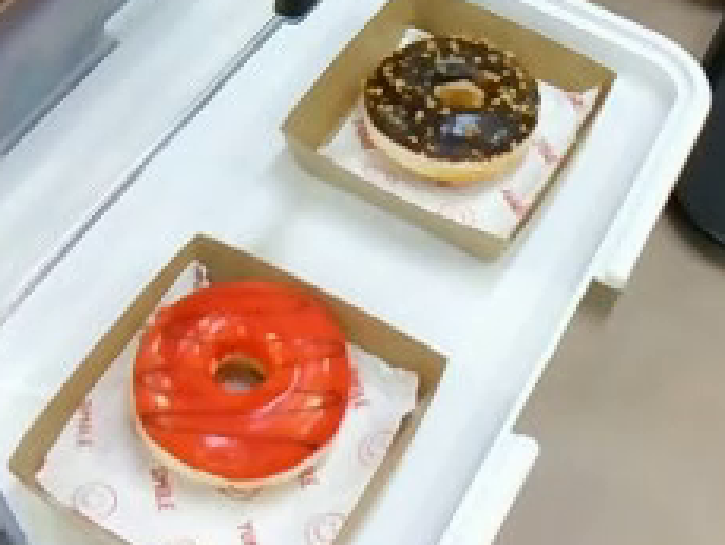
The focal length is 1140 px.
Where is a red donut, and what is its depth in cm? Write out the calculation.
Location: (242, 372)
Opposite edges: (134, 384), (353, 384)
Size in the image = 353 - 134 = 219 px
Actual size ≈ 9.1 cm
Depth = focal length · actual size / size in the image = 1140 · 9.1 / 219 = 47.4 cm
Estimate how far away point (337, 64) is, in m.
0.58
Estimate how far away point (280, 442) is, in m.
0.46
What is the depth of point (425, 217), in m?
0.54
